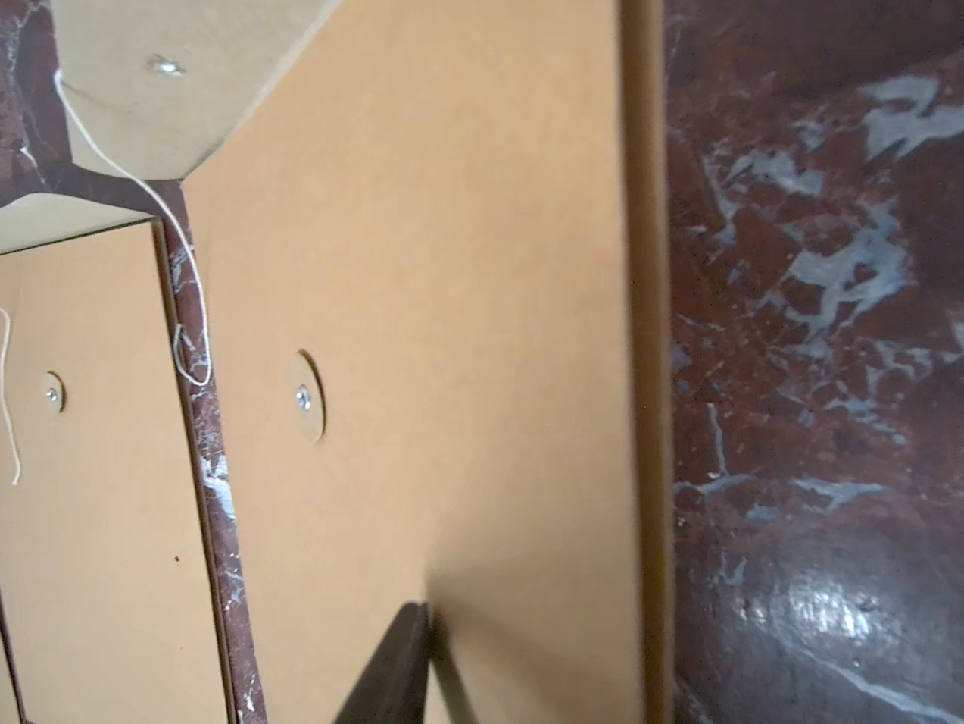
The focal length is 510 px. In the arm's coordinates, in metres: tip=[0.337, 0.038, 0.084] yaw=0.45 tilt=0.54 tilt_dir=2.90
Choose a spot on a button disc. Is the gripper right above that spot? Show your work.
Button disc: pixel (307, 395)
Spot straight below the gripper: (506, 625)
Gap right in the image ≈ -0.076 m
Gap up in the image ≈ 0.026 m
Image right, in the arm's axes = (cos(yaw), sin(yaw)) = (cos(0.45), sin(0.45)) = (0.900, 0.435)
Image up, in the arm's axes = (-sin(yaw), cos(yaw)) = (-0.435, 0.900)
Move = gap right · image right + gap up · image up = -0.076 · (0.900, 0.435) + 0.026 · (-0.435, 0.900) = (-0.080, -0.010) m
New position = tip + move = (0.337, 0.038) + (-0.080, -0.010) = (0.257, 0.028) m
Length of the move = √((-0.080)² + (-0.010)²) = 0.081 m
Lined up (within 0.02 m)? 0.081 ≥ 0.02, so no
